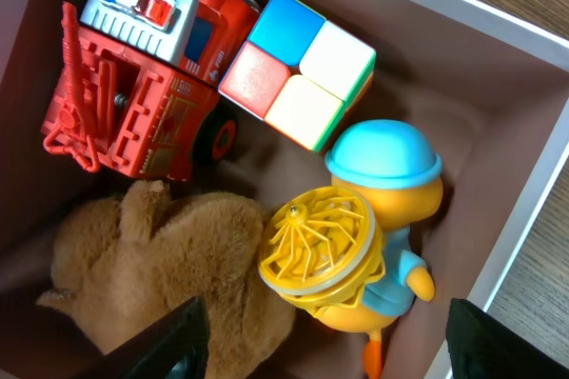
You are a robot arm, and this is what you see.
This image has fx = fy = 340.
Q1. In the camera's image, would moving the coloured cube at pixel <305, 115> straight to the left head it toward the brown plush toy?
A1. yes

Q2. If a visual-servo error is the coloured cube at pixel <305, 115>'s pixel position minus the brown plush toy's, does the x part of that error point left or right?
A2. right

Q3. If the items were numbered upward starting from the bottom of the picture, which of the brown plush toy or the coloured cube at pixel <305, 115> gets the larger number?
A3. the coloured cube

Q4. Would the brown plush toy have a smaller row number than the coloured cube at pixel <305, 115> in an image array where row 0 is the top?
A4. no

